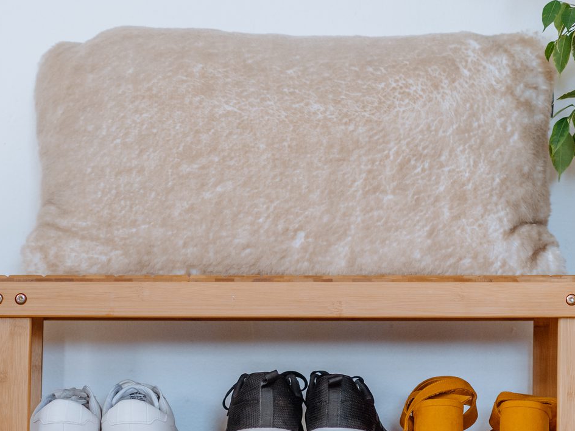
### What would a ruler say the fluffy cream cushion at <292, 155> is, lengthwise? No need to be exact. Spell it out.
Fifty-eight centimetres

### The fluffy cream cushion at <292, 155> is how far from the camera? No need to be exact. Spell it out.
One hundred seventy-three centimetres

